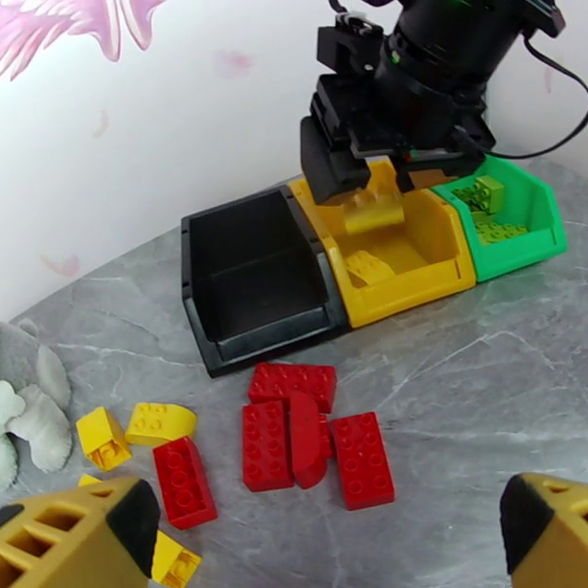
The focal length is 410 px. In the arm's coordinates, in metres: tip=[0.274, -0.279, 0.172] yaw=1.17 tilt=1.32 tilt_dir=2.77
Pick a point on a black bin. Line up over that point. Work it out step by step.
Black bin: at (260, 295)
Going straight down, the gripper lands at: (368, 585)
Error right in the picture ~ -0.092 m
Error up in the picture ~ 0.278 m
Picture right, in the arm's axes = (cos(yaw), sin(yaw)) = (cos(1.17), sin(1.17)) = (0.390, 0.921)
Picture up, in the arm's axes = (-sin(yaw), cos(yaw)) = (-0.921, 0.390)
Move = error right * picture right + error up * picture up = -0.092 * (0.390, 0.921) + 0.278 * (-0.921, 0.390) = (-0.292, 0.024) m
New position = tip + move = (0.274, -0.279) + (-0.292, 0.024) = (-0.018, -0.255) m
Distance to move = sqrt((-0.292)**2 + 0.024**2) = 0.293 m
Already lined up (within 0.02 m)? 0.293 >= 0.02, so no
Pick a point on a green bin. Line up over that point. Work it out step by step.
Green bin: at (529, 198)
Going straight down, the gripper lands at: (368, 585)
Error right in the picture ~ 0.200 m
Error up in the picture ~ 0.320 m
Picture right, in the arm's axes = (cos(yaw), sin(yaw)) = (cos(1.17), sin(1.17)) = (0.390, 0.921)
Picture up, in the arm's axes = (-sin(yaw), cos(yaw)) = (-0.921, 0.390)
Move = error right * picture right + error up * picture up = 0.200 * (0.390, 0.921) + 0.320 * (-0.921, 0.390) = (-0.217, 0.309) m
New position = tip + move = (0.274, -0.279) + (-0.217, 0.309) = (0.057, 0.030) m
Distance to move = sqrt((-0.217)**2 + 0.309**2) = 0.378 m
Already lined up (within 0.02 m)? 0.378 >= 0.02, so no
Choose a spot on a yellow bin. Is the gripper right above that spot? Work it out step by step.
Yellow bin: at (396, 249)
Going straight down, the gripper lands at: (368, 585)
Error right in the picture ~ 0.052 m
Error up in the picture ~ 0.325 m
Picture right, in the arm's axes = (cos(yaw), sin(yaw)) = (cos(1.17), sin(1.17)) = (0.390, 0.921)
Picture up, in the arm's axes = (-sin(yaw), cos(yaw)) = (-0.921, 0.390)
Move = error right * picture right + error up * picture up = 0.052 * (0.390, 0.921) + 0.325 * (-0.921, 0.390) = (-0.279, 0.175) m
New position = tip + move = (0.274, -0.279) + (-0.279, 0.175) = (-0.005, -0.104) m
Distance to move = sqrt((-0.279)**2 + 0.175**2) = 0.329 m
Lined up (within 0.02 m)? 0.329 >= 0.02, so no
